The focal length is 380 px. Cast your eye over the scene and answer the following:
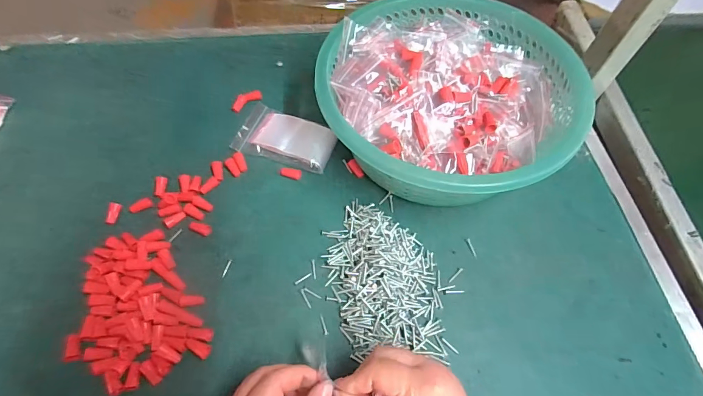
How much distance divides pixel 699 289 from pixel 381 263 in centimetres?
32.6

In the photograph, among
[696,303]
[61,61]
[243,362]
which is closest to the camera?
[243,362]

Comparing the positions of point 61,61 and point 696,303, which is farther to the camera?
point 61,61

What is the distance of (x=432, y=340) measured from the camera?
35.1cm

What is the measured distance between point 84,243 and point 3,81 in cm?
30.7

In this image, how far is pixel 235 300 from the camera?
37.0 centimetres

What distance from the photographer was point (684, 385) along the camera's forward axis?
1.116 ft

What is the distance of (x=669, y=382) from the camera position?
0.341 m

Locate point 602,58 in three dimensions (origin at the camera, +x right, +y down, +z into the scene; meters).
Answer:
(0.308, -0.170, 0.461)

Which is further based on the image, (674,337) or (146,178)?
(146,178)

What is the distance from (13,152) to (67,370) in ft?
0.931

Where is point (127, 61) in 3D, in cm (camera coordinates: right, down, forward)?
(-31.2, -19.0, 52.5)

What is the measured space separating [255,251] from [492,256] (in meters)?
0.249

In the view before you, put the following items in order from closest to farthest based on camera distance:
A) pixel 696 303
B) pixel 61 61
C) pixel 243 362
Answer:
pixel 243 362, pixel 696 303, pixel 61 61

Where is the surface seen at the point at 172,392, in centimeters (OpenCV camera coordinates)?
(-15.7, 17.0, 33.0)

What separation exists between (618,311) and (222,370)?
385mm

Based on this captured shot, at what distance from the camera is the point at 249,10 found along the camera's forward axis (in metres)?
1.045

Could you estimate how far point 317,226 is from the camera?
407mm

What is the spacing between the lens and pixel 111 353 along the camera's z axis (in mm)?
341

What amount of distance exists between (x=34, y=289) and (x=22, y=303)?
1.5cm

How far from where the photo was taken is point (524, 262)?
0.392 m

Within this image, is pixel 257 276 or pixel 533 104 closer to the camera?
pixel 257 276

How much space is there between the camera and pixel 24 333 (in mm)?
353
